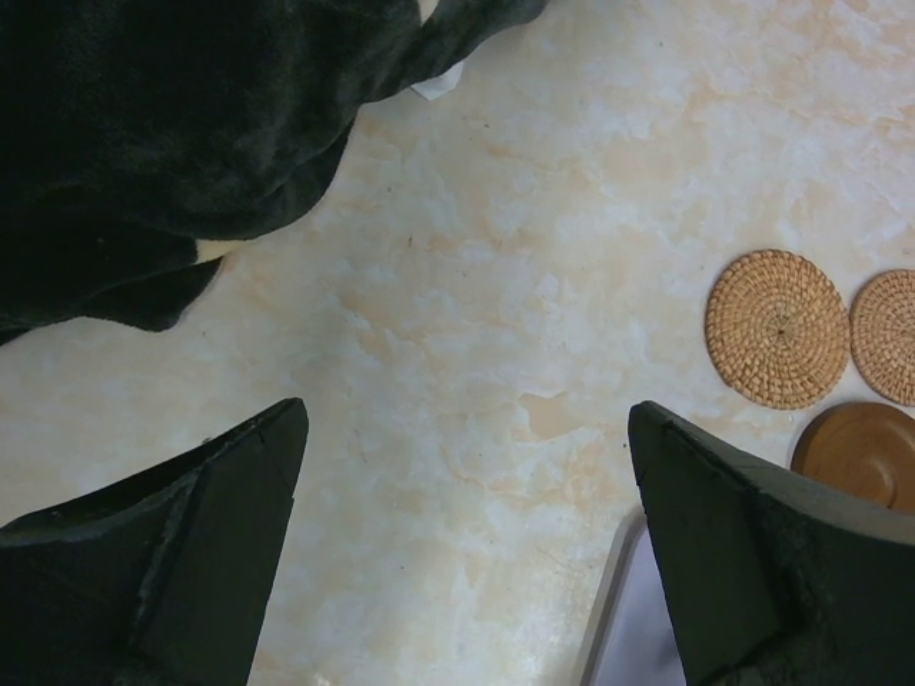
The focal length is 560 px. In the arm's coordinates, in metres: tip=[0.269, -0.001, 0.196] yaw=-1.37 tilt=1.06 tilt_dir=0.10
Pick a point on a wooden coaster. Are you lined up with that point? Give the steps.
Wooden coaster: pixel (855, 449)
Where the gripper would land if it went straight down: (420, 432)
Offset right in the image ≈ 0.285 m
Offset up in the image ≈ -0.012 m
Image right, in the arm's axes = (cos(yaw), sin(yaw)) = (cos(-1.37), sin(-1.37)) = (0.199, -0.980)
Image up, in the arm's axes = (-sin(yaw), cos(yaw)) = (0.980, 0.199)
Move = offset right · image right + offset up · image up = 0.285 · (0.199, -0.980) + (-0.012) · (0.980, 0.199) = (0.045, -0.282) m
New position = tip + move = (0.269, -0.001) + (0.045, -0.282) = (0.314, -0.283) m
Distance to move = √(0.045² + (-0.282)²) = 0.286 m
Lined up (within 0.02 m)? 0.286 ≥ 0.02, so no
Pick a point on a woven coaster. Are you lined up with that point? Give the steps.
Woven coaster: pixel (777, 317)
Where the gripper would land if it went straight down: (420, 432)
Offset right in the image ≈ 0.236 m
Offset up in the image ≈ 0.075 m
Image right, in the arm's axes = (cos(yaw), sin(yaw)) = (cos(-1.37), sin(-1.37)) = (0.199, -0.980)
Image up, in the arm's axes = (-sin(yaw), cos(yaw)) = (0.980, 0.199)
Move = offset right · image right + offset up · image up = 0.236 · (0.199, -0.980) + 0.075 · (0.980, 0.199) = (0.120, -0.216) m
New position = tip + move = (0.269, -0.001) + (0.120, -0.216) = (0.389, -0.217) m
Distance to move = √(0.120² + (-0.216)²) = 0.247 m
Lined up (within 0.02 m)? 0.247 ≥ 0.02, so no
